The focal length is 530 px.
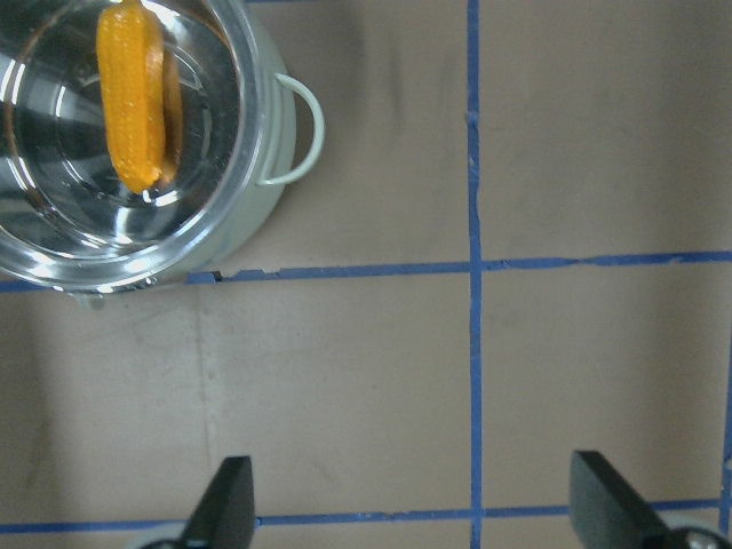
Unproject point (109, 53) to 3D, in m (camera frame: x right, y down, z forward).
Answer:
(-0.182, -0.151, 0.364)

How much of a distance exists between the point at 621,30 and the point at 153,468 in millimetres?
572

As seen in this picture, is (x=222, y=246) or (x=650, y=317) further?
(x=650, y=317)

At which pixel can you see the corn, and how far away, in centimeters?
[134, 97], 37.1 centimeters

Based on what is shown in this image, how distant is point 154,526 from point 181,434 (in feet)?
0.321

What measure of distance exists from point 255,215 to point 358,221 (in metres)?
0.111

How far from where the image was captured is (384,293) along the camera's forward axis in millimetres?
475

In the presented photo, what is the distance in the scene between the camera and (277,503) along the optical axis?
499 millimetres

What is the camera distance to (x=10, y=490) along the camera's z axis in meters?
0.498

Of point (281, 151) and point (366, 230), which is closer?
point (281, 151)

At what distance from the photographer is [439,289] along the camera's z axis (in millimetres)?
474

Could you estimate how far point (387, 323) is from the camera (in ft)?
1.568

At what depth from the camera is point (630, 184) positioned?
461mm

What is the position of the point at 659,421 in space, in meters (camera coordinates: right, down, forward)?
(0.266, 0.140, 0.489)

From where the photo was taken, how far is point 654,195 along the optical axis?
1.518 ft

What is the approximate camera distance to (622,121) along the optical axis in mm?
455

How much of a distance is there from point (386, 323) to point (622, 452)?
0.832ft

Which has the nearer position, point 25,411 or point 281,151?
point 281,151
